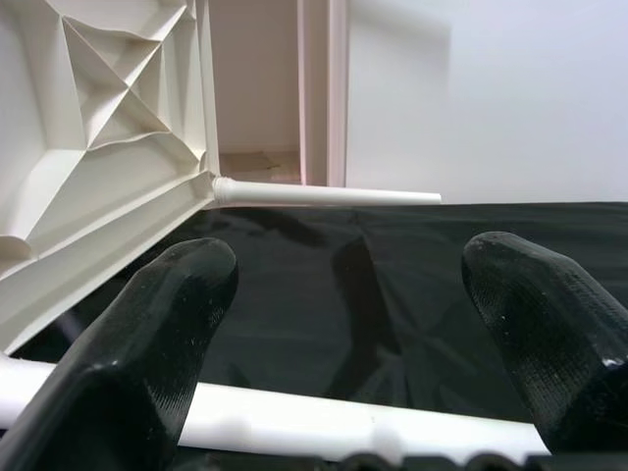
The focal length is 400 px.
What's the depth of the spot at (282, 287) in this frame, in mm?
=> 392 millimetres.
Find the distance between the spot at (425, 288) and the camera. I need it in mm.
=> 404 millimetres.
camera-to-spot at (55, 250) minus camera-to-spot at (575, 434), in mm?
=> 257 millimetres.
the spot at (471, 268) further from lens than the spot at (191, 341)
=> Yes.
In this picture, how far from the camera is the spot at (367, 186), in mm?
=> 722 millimetres.
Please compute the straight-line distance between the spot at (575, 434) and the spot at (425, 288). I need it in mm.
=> 347 millimetres.
